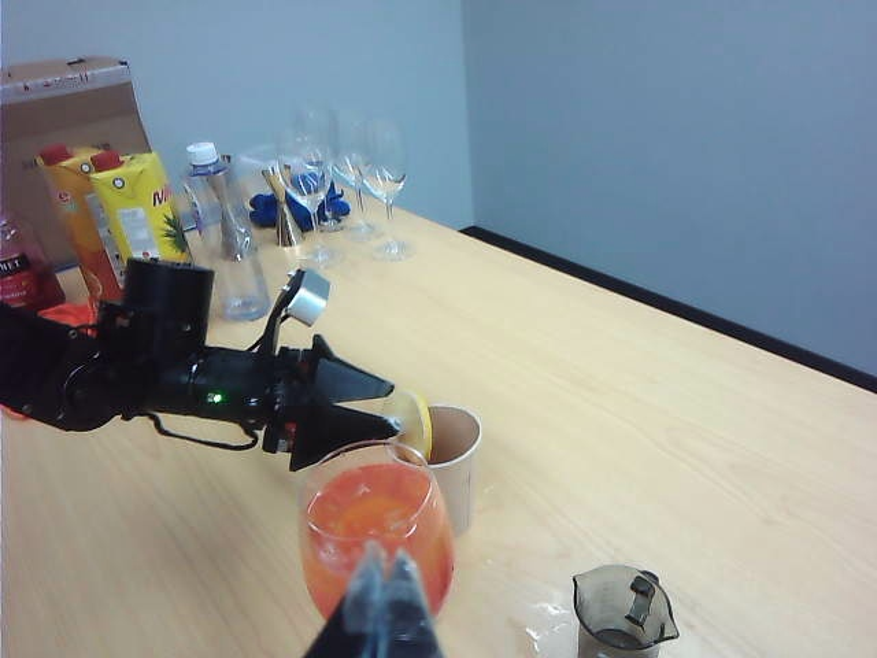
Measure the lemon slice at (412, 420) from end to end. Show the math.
Physical size ≈ 5.8 cm
Edges: (395, 391), (430, 451)
Apparent size = √((430 - 395)² + (451 - 391)²) = 69 px
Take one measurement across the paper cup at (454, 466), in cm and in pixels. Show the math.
Physical size ≈ 10.3 cm
Edges: (454, 406), (454, 533)
Apparent size = 533 - 406 = 127 px
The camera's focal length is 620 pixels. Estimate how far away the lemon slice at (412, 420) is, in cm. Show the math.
Distance from the camera = focal length · physical size / apparent size = 620 · 5.8 / 69 = 52.1 cm
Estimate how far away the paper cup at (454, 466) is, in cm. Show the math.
Distance from the camera = focal length · physical size / apparent size = 620 · 10.3 / 127 = 50.3 cm
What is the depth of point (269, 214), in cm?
110.5
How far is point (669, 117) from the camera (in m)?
1.925
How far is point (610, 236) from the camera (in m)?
2.328
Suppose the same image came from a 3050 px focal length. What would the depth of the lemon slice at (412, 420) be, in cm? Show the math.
Distance from the camera = focal length · physical size / apparent size = 3050 · 5.8 / 69 = 256.4 cm
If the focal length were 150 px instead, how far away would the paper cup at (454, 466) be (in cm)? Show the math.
Distance from the camera = focal length · physical size / apparent size = 150 · 10.3 / 127 = 12.2 cm
